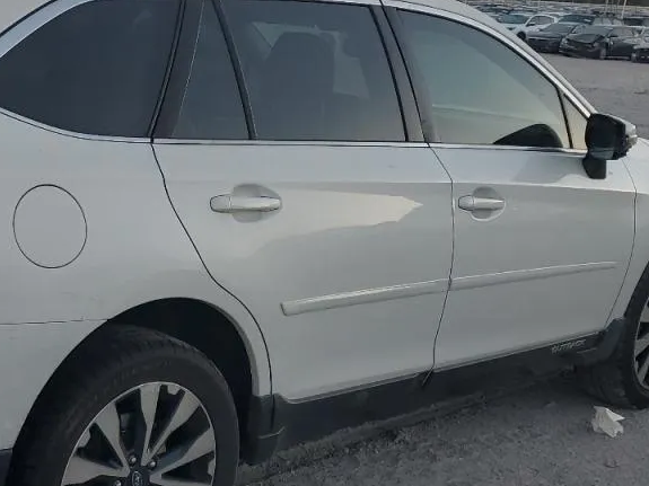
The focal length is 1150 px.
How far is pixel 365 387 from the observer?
3.76 meters

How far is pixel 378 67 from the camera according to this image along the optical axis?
153 inches

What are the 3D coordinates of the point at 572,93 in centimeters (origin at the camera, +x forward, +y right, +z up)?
(474, 97, 59)

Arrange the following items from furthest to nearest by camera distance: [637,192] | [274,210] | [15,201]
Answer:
[637,192]
[274,210]
[15,201]

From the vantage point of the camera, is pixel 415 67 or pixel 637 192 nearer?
pixel 415 67

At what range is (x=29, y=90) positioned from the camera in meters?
2.81

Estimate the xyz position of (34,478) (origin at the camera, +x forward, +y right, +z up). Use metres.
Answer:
(2.78, -0.72, -0.59)

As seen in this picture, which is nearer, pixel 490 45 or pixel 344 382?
pixel 344 382

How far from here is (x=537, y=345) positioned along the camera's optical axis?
14.9 feet

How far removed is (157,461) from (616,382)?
270cm

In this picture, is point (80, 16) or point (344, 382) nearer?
point (80, 16)

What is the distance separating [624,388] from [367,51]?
218 centimetres

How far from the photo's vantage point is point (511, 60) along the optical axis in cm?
445

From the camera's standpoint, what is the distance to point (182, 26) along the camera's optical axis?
10.7 feet

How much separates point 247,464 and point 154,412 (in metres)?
0.59

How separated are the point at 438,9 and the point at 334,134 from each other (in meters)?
0.84

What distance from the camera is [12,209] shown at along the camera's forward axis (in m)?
2.63

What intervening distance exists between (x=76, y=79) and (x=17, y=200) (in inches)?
17.5

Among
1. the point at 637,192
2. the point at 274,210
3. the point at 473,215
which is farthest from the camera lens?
the point at 637,192

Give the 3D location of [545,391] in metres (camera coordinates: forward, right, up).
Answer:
(5.52, 1.02, -0.69)

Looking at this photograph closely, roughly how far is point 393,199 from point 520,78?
3.56 ft

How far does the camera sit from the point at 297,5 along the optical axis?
12.0 feet

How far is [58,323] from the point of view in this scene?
8.93 feet
